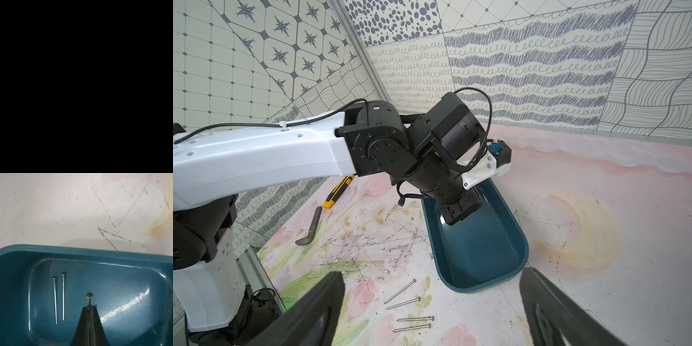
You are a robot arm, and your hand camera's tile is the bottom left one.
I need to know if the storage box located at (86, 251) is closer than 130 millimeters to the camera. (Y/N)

Y.

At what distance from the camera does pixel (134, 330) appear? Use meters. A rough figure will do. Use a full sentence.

The range from the camera to pixel (134, 330) is 0.15 meters.

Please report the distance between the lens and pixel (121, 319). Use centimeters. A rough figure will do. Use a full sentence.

Seen from the camera, pixel (121, 319) lies at a depth of 15 centimeters.

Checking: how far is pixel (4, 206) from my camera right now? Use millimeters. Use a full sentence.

Looking through the camera, pixel (4, 206) is about 150 millimeters away.

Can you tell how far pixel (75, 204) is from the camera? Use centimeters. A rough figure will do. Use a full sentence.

The camera is separated from pixel (75, 204) by 14 centimeters.

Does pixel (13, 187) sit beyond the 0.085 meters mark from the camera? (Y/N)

Y.

